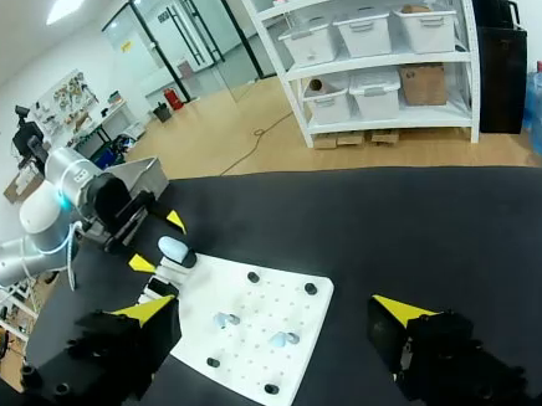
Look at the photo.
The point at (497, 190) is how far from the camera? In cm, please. The camera is 25.6cm from the point at (497, 190).
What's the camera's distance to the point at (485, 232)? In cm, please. That's 23.3cm.
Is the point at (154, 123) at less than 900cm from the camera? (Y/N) Y
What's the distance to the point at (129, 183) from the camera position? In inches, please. The camera is 28.8in from the point at (129, 183).
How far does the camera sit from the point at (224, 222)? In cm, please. That's 43.9cm.
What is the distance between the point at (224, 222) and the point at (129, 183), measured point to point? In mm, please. Roughly 473mm in a straight line.
